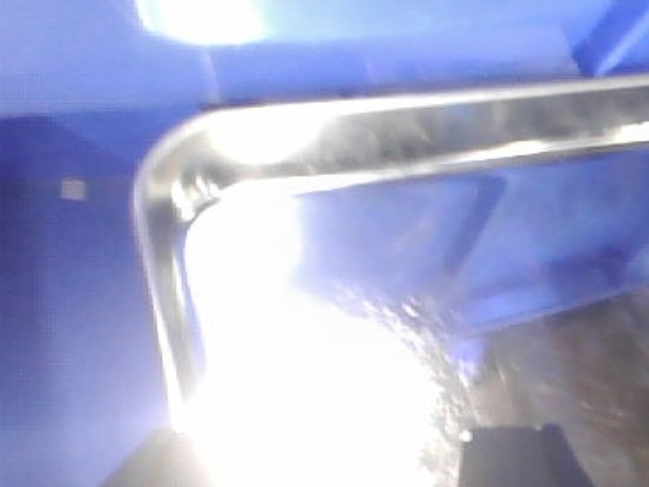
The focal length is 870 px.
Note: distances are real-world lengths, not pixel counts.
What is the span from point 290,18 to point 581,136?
0.117m

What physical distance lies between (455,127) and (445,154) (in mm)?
12

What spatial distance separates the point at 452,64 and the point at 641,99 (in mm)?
70

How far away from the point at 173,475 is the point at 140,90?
0.153 meters

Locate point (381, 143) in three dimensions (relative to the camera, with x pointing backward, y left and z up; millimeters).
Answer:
(-263, -17, 30)

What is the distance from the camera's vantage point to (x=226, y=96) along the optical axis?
0.245 meters

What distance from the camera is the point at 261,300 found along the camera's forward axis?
260 mm

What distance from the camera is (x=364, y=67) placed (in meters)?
0.253

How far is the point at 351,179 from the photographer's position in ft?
0.888

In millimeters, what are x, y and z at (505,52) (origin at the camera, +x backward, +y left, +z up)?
(-258, -54, 57)

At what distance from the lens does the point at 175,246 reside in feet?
0.807

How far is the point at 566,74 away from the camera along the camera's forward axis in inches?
10.66

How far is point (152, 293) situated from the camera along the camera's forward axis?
0.780ft

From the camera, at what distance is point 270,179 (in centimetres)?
26.3

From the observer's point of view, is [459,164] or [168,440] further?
[459,164]

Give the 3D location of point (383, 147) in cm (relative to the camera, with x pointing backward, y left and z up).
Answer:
(-26.5, -1.8, 2.9)

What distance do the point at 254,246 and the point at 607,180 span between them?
0.416 feet

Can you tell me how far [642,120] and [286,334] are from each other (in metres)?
0.141

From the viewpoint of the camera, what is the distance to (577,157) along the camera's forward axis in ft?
0.964

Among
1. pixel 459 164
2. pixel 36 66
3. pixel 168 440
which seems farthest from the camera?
pixel 459 164

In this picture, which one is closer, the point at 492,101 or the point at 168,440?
the point at 168,440

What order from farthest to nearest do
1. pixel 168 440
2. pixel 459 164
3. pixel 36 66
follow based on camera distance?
pixel 459 164, pixel 36 66, pixel 168 440
